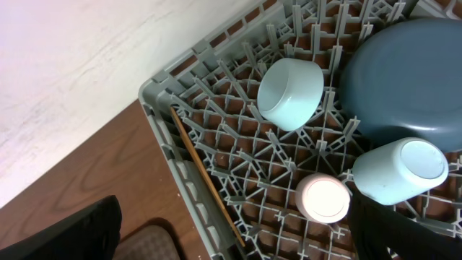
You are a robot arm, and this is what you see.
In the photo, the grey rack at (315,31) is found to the right of the gripper.
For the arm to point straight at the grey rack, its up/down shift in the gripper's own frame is 2 in up.
